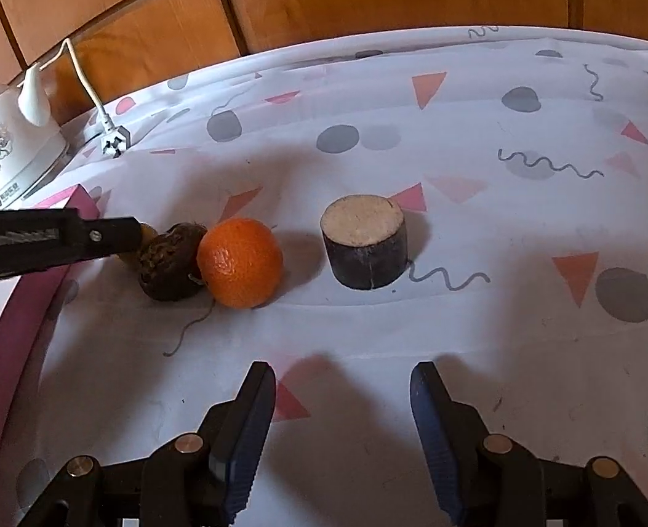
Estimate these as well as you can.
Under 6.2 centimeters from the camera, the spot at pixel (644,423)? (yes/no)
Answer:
no
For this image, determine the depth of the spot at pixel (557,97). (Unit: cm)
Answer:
Close to 22.3 centimeters.
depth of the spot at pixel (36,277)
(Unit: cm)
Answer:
18.8 centimeters.
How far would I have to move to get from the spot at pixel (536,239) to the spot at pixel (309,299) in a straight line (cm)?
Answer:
10.8 centimeters or so.
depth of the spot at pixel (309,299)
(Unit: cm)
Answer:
Close to 16.3 centimeters.
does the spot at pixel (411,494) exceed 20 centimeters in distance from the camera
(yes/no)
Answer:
no
